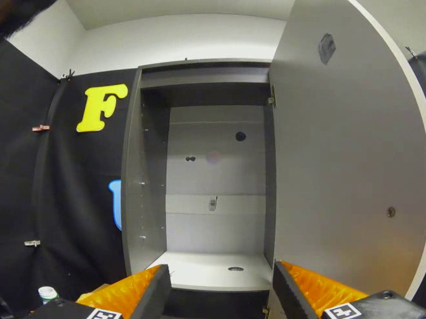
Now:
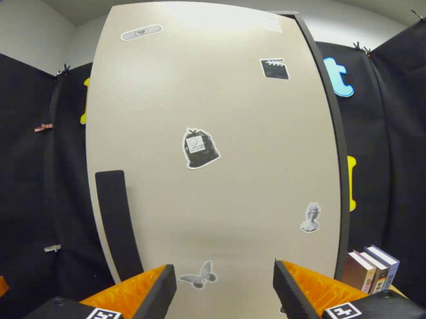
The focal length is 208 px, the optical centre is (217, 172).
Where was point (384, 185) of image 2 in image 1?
hidden
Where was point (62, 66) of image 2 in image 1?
[67, 70]
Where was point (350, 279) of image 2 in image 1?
hidden
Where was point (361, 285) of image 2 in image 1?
hidden
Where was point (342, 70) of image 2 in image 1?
hidden
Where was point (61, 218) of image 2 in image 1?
[44, 215]
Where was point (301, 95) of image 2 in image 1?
moved
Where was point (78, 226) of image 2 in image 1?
[59, 224]
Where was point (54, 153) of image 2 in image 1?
[47, 155]
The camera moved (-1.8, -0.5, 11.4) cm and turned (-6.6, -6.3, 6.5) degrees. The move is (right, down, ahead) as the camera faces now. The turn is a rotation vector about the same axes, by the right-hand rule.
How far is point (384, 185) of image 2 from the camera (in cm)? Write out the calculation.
Match in image 1: hidden, so can't triangulate
Estimated depth ≈ 98.8 cm
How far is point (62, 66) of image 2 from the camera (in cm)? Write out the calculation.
Match in image 1: (67, 70)
Lens distortion: too large to triangulate
Estimated depth ≈ 76.5 cm
